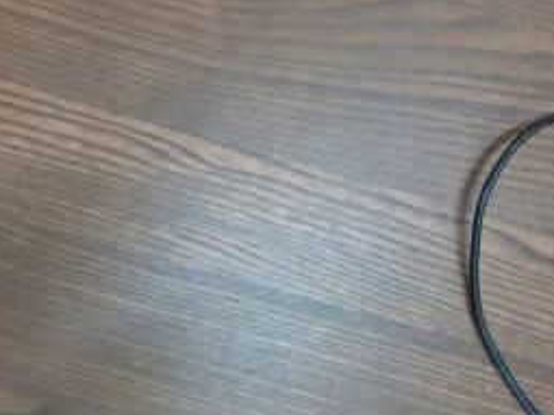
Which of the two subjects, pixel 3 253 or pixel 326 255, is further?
pixel 326 255

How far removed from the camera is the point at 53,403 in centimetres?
36.5

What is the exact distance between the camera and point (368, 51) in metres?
0.425

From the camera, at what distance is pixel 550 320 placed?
0.426 metres

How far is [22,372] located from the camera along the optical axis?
1.193ft

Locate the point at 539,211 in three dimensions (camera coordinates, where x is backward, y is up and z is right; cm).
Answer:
(-43.3, -0.3, 15.3)

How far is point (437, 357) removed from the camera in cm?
41.0

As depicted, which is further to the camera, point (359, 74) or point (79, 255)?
point (359, 74)

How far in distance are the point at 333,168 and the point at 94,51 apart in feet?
0.494

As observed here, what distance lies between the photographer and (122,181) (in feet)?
1.268

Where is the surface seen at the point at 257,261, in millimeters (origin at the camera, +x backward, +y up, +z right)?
(-396, -31, -12)

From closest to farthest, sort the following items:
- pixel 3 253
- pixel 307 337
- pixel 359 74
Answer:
pixel 3 253 → pixel 307 337 → pixel 359 74

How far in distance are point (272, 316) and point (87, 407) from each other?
0.368ft

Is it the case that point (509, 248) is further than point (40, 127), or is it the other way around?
point (509, 248)

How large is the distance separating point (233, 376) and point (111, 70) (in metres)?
0.184

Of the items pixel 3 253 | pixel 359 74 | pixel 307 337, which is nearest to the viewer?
pixel 3 253

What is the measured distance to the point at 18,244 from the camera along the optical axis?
0.371 metres

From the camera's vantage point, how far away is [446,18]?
1.434 feet

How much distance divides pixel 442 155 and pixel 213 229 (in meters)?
0.141

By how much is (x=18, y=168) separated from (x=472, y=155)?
0.261m

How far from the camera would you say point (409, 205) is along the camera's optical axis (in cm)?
41.8

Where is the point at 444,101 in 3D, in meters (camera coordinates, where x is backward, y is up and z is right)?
(-0.430, 0.062, 0.097)

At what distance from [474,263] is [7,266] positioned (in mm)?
264
